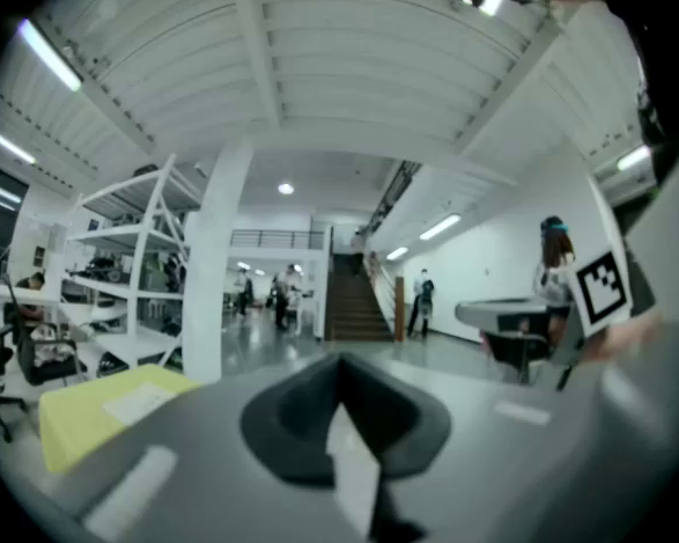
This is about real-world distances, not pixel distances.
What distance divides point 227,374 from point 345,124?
2744 millimetres

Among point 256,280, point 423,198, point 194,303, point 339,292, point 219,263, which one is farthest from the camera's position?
point 256,280

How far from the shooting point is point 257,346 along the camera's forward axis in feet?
7.636

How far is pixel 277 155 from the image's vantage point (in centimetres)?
477.3

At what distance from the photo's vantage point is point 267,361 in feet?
6.031

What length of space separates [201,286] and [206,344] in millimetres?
472

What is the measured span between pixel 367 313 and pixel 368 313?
0.028 meters

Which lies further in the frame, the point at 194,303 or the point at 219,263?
the point at 219,263

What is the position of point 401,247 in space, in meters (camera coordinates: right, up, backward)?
(1.915, 0.742, -5.130)

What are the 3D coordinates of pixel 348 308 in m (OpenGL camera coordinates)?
(0.209, -0.840, -3.878)

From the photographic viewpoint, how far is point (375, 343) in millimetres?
3020

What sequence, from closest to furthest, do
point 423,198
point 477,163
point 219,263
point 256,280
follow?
1. point 219,263
2. point 477,163
3. point 423,198
4. point 256,280

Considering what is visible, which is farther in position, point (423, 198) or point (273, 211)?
point (273, 211)

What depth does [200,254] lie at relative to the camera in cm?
115.6

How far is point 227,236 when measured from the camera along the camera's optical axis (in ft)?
4.531

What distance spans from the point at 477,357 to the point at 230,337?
384.4cm

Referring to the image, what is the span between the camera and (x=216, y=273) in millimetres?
1274

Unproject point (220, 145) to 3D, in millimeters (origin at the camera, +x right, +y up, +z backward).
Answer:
(-1324, 1403, -1442)

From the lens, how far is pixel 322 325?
3.058 metres

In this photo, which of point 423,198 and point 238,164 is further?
point 423,198

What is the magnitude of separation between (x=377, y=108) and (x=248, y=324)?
14.991ft

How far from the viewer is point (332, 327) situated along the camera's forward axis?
326.2 cm

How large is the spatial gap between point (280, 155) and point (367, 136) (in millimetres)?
4580
